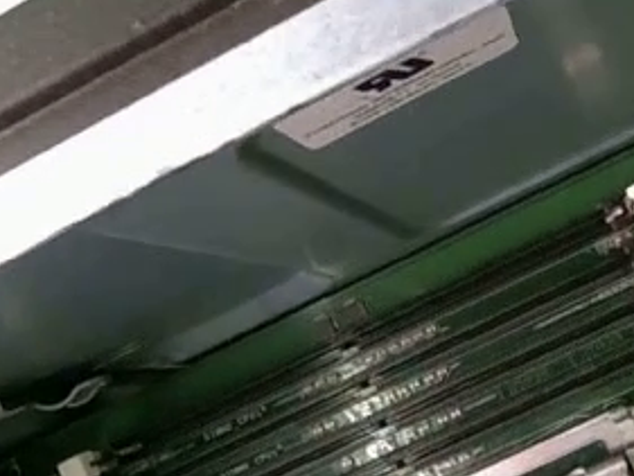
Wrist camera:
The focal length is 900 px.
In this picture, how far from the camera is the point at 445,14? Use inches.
2.6 inches.
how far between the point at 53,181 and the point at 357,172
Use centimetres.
6.9 centimetres.
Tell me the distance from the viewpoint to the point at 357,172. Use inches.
5.4 inches.
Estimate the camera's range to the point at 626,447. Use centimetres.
19.4 centimetres.
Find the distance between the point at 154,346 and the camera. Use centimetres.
21.3 centimetres.
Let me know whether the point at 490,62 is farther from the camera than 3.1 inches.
Yep.
